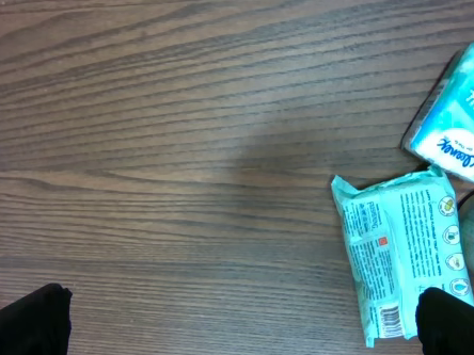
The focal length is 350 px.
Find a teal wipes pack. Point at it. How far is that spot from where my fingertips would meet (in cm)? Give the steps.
Where the fingertips would meet: pixel (251, 304), depth ≈ 9.5 cm
Teal wipes pack: pixel (398, 214), depth ≈ 21.8 cm
Ahead = object depth − fingertip depth = 21.8 − 9.5 = 12.3 cm
Right of the fingertips ≈ 9.3 cm
Down from the fingertips ≈ -1.1 cm
Distance = √(ahead² + right² + down²) = √(12.3² + 9.3² + (-1.1)²) = 15.5 cm
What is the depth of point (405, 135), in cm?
23.6
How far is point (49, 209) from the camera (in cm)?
27.9
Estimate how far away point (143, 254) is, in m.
0.274
